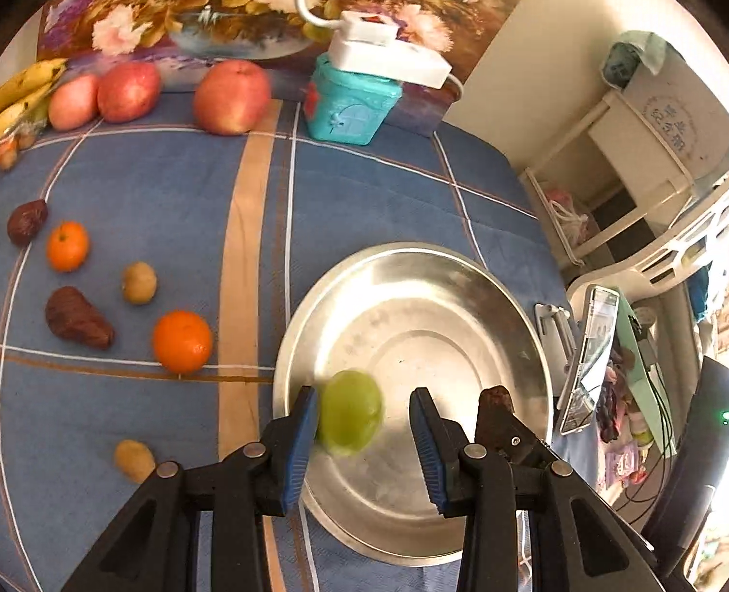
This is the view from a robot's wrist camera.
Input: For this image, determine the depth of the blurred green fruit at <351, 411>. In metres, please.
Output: ~0.152 meters
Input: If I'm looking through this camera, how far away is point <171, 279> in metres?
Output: ~0.167 meters
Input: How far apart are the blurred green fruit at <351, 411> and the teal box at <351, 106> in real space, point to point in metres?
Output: ~0.263 meters
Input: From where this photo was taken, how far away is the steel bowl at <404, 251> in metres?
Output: ~0.214 meters
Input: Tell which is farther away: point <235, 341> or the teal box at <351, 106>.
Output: The teal box at <351, 106>
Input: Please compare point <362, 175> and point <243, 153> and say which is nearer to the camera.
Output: Point <243, 153>
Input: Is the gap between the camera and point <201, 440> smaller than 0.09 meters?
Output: Nope
